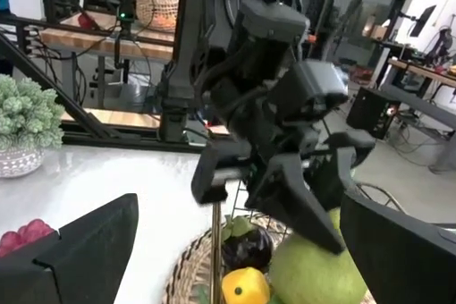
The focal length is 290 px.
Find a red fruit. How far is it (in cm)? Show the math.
Location: (11, 240)
Opposite edges: (0, 240), (22, 240)
Size in the image = 22 - 0 = 22 px
Real size ≈ 2.1 cm
Distance = focal length * real size / size in the image = 290 * 2.1 / 22 = 27.7 cm
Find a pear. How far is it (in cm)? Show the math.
Location: (317, 282)
Opposite edges: (270, 267), (363, 297)
Size in the image = sqrt((363 - 270)^2 + (297 - 267)^2) = 98 px
Real size ≈ 7.2 cm
Distance = focal length * real size / size in the image = 290 * 7.2 / 98 = 21.3 cm
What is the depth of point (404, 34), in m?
3.497
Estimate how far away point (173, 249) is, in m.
0.387
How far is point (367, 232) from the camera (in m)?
0.089
